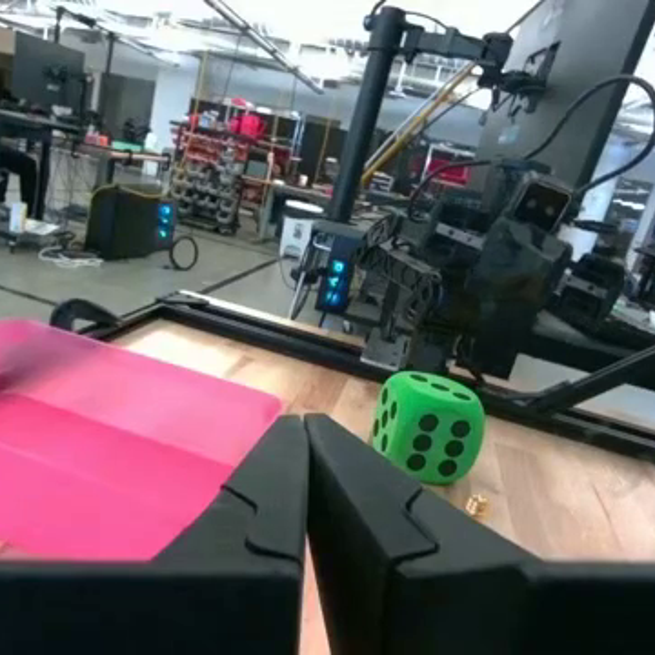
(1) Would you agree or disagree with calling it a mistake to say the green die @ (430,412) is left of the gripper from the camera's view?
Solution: agree
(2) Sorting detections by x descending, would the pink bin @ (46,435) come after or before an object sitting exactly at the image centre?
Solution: after
